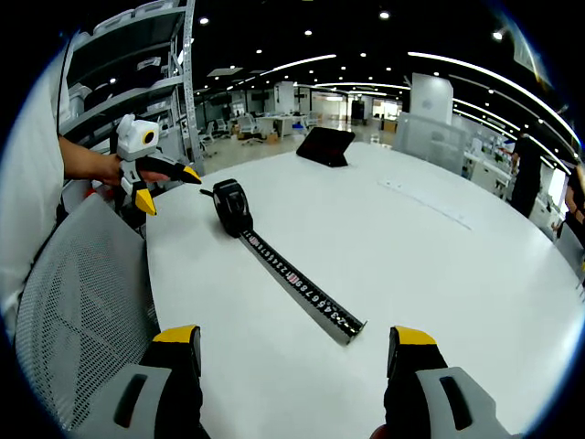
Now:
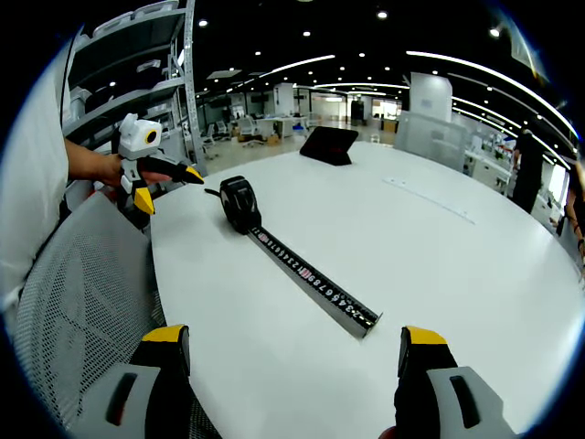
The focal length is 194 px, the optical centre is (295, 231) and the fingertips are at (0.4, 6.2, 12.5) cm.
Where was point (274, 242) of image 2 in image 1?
[264, 246]
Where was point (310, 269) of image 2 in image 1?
[297, 274]
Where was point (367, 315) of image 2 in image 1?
[351, 322]
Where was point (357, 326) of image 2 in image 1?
[342, 334]
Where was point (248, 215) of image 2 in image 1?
[239, 218]
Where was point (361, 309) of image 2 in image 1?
[346, 316]
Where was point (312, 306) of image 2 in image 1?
[299, 312]
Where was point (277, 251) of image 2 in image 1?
[267, 256]
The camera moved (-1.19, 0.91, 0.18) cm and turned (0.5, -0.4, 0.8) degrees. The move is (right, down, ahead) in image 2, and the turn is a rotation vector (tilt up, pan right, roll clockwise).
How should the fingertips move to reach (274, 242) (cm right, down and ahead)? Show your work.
In image 1: (264, 246)
Lens distortion: small
Without the rotation = (264, 246) rotated by (-0.5, 0.4, -0.8) degrees = (266, 248)
Parallax in x = 266 - 274 = -8 px, too small to triangulate
Depth by eye ≈ 28.0 cm
Right of the camera = (x - centre x) · depth / focal length = (274 - 295) · 28.0 / 194 = -3.0 cm
Down from the camera = (y - centre y) · depth / focal length = (242 - 231) · 28.0 / 194 = 1.6 cm
From the fingertips = (right, down, depth) - fingertips = (-3.0, 1.6, 28.0) - (0.4, 6.2, 12.5) = (-3.4, -4.6, 15.5) cm
Between the fingers? no
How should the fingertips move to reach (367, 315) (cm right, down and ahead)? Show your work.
In image 1: (351, 322)
Lens distortion: too large to triangulate
Depth by eye ≈ 17.1 cm
Right of the camera ≈ 7.1 cm
Down from the camera ≈ 8.3 cm
From the fingertips = (right, down, depth) - fingertips = (7.1, 8.3, 17.1) - (0.4, 6.2, 12.5) = (6.7, 2.1, 4.6) cm
Between the fingers? no
